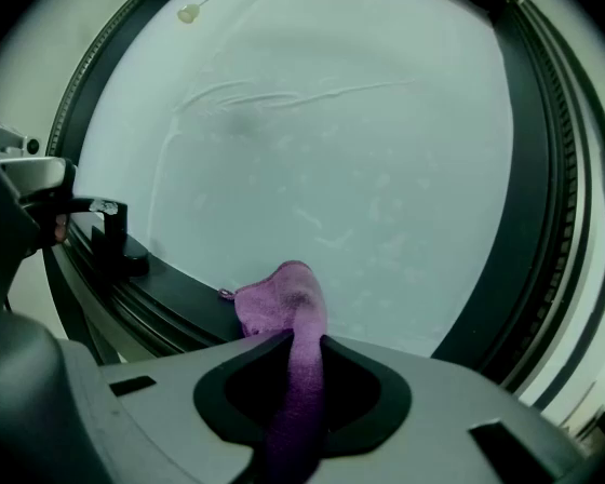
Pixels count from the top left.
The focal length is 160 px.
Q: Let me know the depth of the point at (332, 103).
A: 4.7 inches
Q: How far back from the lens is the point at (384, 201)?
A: 5.0 inches
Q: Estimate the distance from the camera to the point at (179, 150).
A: 5.7 inches
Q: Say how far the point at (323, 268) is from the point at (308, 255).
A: 0.7 inches
